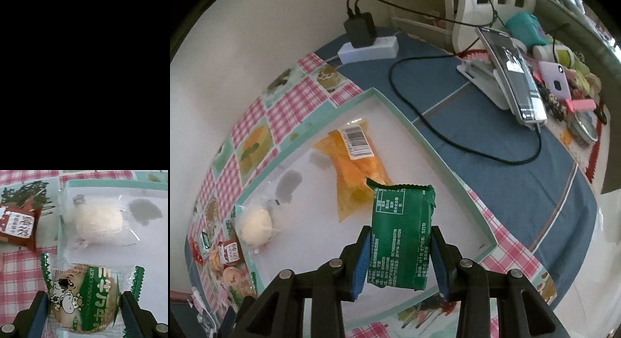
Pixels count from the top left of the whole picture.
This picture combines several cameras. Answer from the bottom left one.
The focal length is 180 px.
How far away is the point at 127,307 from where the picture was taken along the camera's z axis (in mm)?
98

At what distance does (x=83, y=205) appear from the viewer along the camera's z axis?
0.180 m

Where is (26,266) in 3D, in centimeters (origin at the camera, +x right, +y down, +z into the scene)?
(-7.0, 1.5, 20.5)

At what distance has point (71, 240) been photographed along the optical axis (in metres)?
0.189

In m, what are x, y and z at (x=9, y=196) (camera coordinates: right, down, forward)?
(-0.117, -0.090, 0.246)

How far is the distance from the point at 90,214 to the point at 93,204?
13 millimetres

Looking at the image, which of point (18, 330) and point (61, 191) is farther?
point (61, 191)

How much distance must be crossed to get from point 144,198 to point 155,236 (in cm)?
6.3

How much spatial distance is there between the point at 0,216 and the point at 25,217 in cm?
3.0

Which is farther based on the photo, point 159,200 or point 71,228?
point 159,200

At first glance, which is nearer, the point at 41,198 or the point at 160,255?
the point at 160,255

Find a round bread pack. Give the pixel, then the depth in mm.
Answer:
[83, 300], 108 mm

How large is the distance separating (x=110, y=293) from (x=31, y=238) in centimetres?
12.7

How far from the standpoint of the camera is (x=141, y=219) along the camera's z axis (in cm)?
22.7

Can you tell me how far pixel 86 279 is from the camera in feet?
0.367

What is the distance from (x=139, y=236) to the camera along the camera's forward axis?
0.217m

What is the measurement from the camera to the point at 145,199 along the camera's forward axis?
0.788 ft
